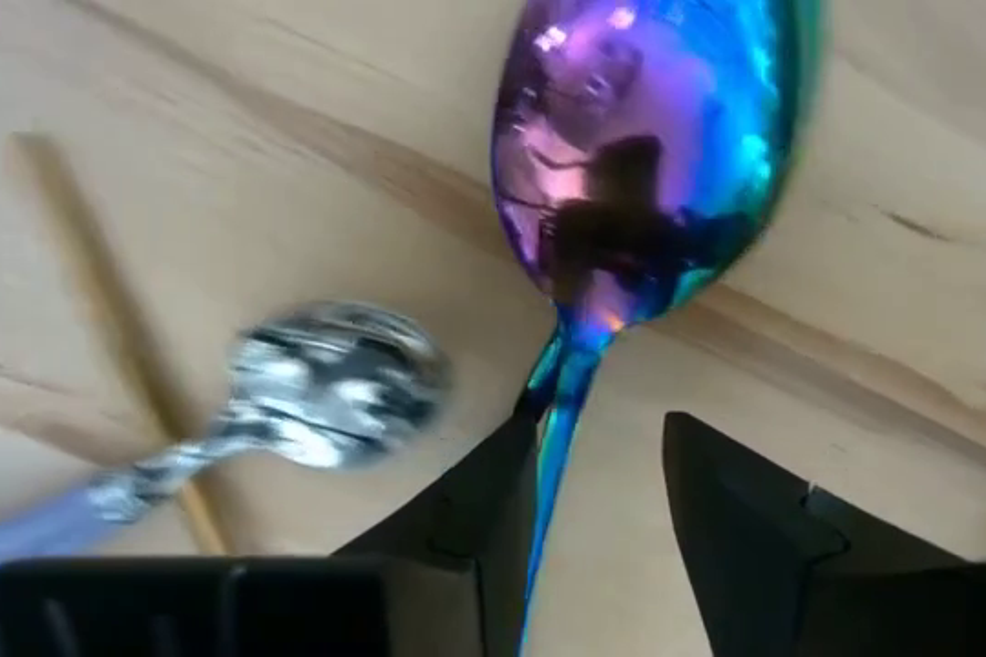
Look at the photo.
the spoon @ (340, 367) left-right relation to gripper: Left
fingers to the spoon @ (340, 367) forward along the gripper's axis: 9 millimetres
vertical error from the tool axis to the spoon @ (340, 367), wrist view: 9 millimetres up
